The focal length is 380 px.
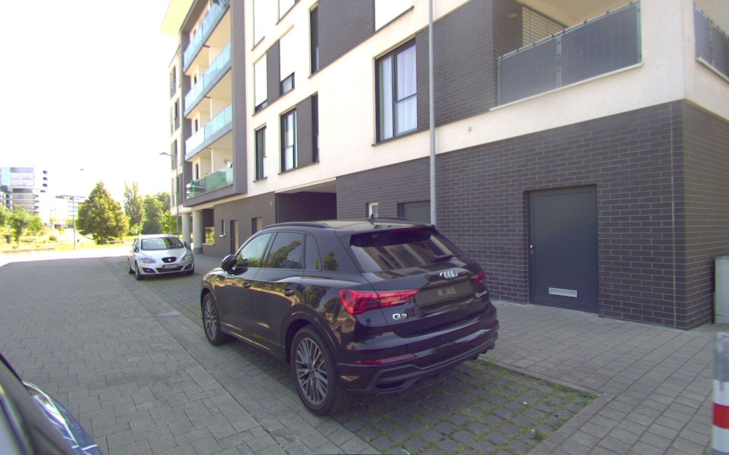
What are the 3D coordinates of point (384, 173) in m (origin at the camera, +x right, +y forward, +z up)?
(0.64, 9.74, 1.33)

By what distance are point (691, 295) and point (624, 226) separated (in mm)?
1156

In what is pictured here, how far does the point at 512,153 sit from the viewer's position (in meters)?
6.94

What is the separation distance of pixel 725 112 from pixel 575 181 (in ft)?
7.76

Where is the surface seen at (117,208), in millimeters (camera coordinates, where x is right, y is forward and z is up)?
(-30715, 48290, 2231)

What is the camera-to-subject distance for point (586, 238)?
6060 millimetres

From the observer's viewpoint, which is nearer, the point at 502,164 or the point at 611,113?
the point at 611,113

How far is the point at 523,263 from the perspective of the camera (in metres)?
6.73

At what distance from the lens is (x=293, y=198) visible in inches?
614

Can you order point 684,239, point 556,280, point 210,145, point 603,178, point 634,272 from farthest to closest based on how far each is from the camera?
point 210,145
point 556,280
point 603,178
point 634,272
point 684,239

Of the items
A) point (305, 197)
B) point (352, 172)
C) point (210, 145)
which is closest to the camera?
point (352, 172)

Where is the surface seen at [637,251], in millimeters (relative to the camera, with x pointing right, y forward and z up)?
(3974, 5403, -359)

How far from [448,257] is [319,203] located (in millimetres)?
13397

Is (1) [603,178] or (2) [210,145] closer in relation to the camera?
(1) [603,178]

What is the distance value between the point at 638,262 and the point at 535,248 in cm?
158

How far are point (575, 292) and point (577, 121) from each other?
2.69 metres

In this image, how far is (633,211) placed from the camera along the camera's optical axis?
5421 mm

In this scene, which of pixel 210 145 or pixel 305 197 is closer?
pixel 305 197

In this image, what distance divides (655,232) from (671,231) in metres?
0.17

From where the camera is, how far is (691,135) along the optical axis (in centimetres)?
497

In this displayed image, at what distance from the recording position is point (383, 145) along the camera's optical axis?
9707mm

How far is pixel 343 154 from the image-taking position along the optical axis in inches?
440

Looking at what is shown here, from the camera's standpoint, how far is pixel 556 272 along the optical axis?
6417mm
